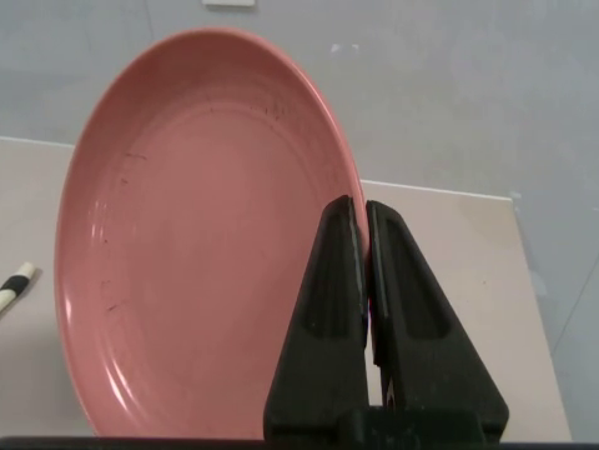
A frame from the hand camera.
Which one's further back, the point at column 507, row 86 or the point at column 3, row 379? -> the point at column 507, row 86
Which object lies further away from the lens, the point at column 477, row 190 or the point at column 235, row 208? -> the point at column 477, row 190
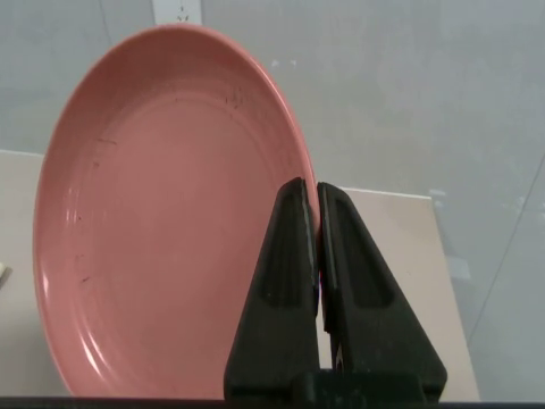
Which one's further back, the point at column 374, row 168 or the point at column 511, row 376? -> the point at column 511, row 376
Which object lies further away from the lens, the point at column 509, row 316 or the point at column 538, row 155? -> the point at column 509, row 316
